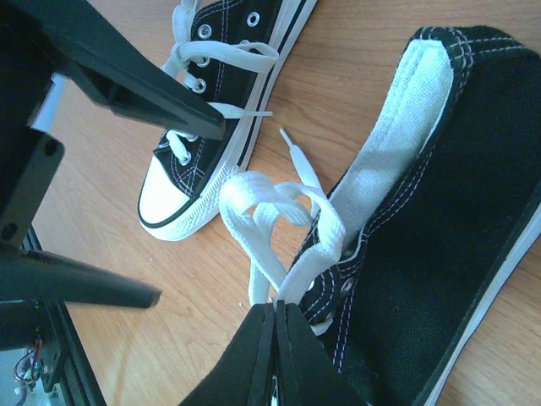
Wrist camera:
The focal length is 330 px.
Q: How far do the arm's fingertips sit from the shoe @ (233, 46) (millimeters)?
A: Something like 169 millimetres.
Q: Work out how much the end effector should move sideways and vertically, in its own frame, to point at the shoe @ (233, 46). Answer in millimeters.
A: The in-plane displacement from the gripper axis to the shoe @ (233, 46) amounts to 26 millimetres left and 71 millimetres up.
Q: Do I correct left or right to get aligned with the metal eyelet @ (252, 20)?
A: The answer is left.
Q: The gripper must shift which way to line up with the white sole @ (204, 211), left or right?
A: Going by the photo, left.
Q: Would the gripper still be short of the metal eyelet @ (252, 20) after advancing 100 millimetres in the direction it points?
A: Yes
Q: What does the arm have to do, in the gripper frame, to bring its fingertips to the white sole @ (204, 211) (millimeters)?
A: Move 51 millimetres left, 36 millimetres down and 138 millimetres forward.
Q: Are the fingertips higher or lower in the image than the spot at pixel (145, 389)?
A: In the image, the fingertips appear higher than the spot at pixel (145, 389).
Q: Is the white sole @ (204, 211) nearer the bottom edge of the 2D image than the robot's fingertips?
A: No.
